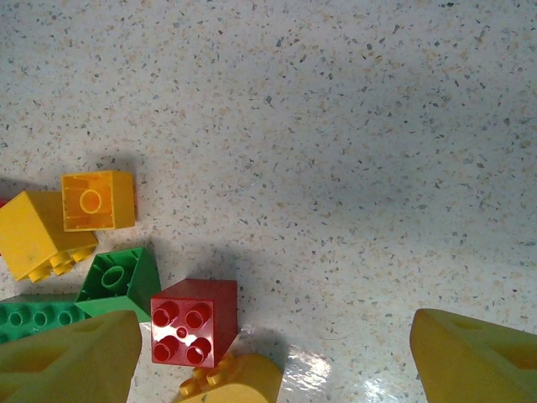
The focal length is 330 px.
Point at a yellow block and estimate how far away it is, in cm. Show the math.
Position in the image: (36, 247)
Opposite edges: (12, 199), (66, 272)
Apparent size = √((66 − 12)² + (272 − 199)²) = 91 px
Actual size ≈ 5.0 cm
Depth = focal length × actual size ÷ apparent size = 330 × 5.0 ÷ 91 = 18.1 cm
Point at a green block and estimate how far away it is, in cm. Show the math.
Position in the image: (122, 280)
Opposite edges: (86, 278), (160, 287)
Apparent size = √((160 − 86)² + (287 − 278)²) = 75 px
Actual size ≈ 4.0 cm
Depth = focal length × actual size ÷ apparent size = 330 × 4.0 ÷ 75 = 17.6 cm
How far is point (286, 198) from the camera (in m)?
0.179
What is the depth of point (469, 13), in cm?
16.2
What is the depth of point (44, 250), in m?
0.171
